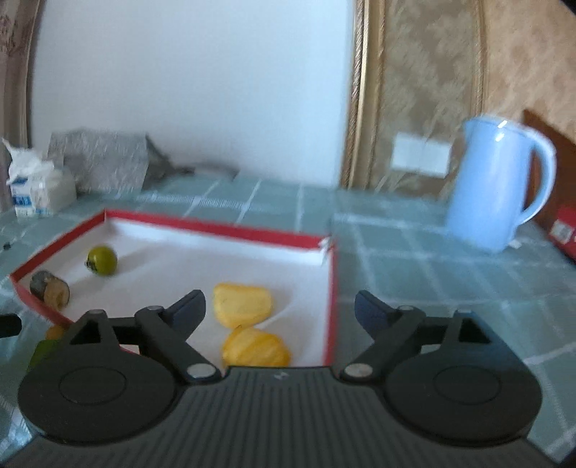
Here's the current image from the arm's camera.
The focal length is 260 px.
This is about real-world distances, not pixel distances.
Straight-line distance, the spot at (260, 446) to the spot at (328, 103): 77 cm.
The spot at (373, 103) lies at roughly 58 cm from the camera.
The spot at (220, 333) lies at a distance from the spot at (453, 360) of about 19 cm.
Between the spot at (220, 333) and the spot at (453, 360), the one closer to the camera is the spot at (453, 360).
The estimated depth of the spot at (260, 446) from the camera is 3 cm.
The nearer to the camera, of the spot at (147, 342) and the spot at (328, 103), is the spot at (147, 342).
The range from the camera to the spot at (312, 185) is 60 cm.
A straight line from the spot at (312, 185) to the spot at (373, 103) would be 26 cm long.
